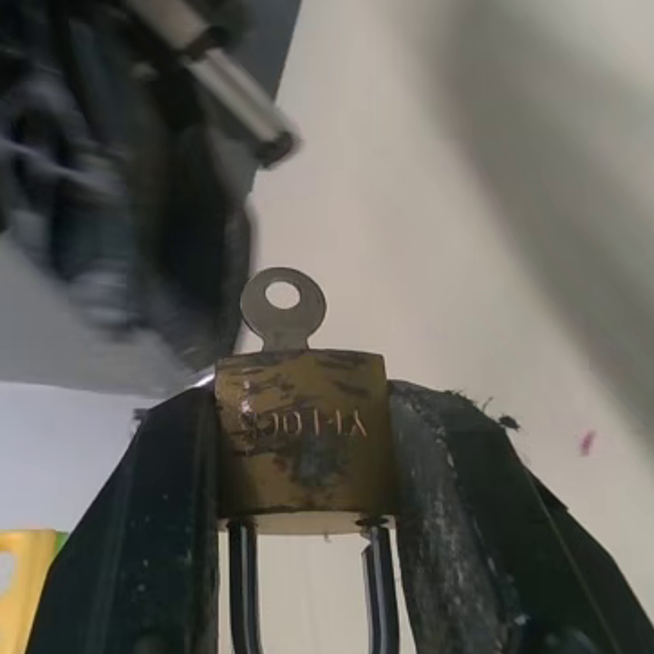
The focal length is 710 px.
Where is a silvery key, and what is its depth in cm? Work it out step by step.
Location: (282, 304)
Edge pixels: (242, 308), (326, 308)
Apparent size = 326 − 242 = 84 px
Actual size ≈ 1.3 cm
Depth = focal length × actual size ÷ apparent size = 710 × 1.3 ÷ 84 = 11.0 cm
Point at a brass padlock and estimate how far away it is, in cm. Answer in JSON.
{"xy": [300, 434], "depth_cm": 8.6}
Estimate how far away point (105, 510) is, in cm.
7.1
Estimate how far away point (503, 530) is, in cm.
6.4
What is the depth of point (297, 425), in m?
0.087
